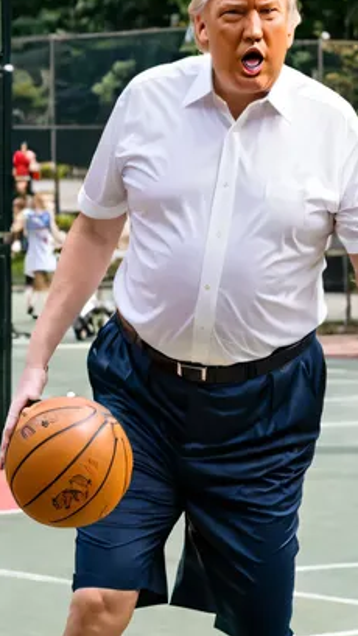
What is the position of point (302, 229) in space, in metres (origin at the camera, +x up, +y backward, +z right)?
(0.22, -5.06, 0.30)

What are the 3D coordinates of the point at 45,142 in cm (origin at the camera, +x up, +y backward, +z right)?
(275, -3202, -208)

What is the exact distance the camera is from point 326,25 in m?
49.5

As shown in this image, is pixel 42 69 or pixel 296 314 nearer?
pixel 296 314

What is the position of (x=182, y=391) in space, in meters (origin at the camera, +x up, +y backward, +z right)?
(-0.18, -5.15, 0.01)

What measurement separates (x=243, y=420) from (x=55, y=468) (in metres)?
0.53

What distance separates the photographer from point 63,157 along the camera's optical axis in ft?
105

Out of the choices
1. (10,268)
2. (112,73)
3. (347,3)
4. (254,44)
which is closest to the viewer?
(254,44)

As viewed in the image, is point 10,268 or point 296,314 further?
point 10,268

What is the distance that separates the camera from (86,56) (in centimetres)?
3088

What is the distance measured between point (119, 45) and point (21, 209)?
135 inches

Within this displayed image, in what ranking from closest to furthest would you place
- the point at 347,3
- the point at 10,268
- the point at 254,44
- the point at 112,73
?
the point at 254,44 → the point at 10,268 → the point at 112,73 → the point at 347,3

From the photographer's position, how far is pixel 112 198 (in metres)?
5.22

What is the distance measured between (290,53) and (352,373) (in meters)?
6.69

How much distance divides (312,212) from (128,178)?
468mm

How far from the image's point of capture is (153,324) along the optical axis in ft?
16.8

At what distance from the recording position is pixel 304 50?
28.0 m

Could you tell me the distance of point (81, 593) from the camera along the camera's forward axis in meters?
4.97

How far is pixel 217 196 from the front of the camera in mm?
5024

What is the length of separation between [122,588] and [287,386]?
2.22 feet

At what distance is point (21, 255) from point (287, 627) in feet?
105

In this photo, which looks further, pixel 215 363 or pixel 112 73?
pixel 112 73

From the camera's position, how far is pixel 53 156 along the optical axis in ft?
105
